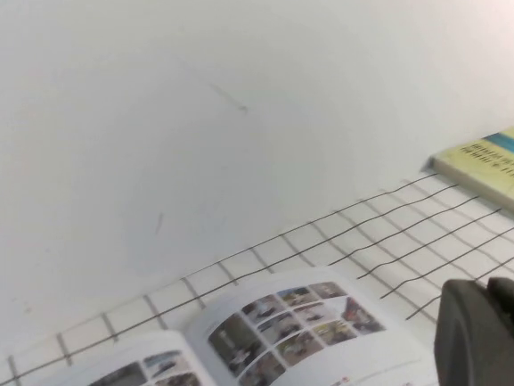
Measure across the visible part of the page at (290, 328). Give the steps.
True size ≈ 22.2 cm
Opposite edges: (188, 328), (402, 328)
Size in pixels = 402 - 188 = 214 px
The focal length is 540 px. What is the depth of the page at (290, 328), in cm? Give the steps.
Distance from the camera = focal length · true size / size in pixels = 540 · 22.2 / 214 = 56.0 cm
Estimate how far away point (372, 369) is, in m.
0.52
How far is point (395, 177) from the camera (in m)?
0.78
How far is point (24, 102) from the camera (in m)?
0.43
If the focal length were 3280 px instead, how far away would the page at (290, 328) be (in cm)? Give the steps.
Distance from the camera = focal length · true size / size in pixels = 3280 · 22.2 / 214 = 340.3 cm
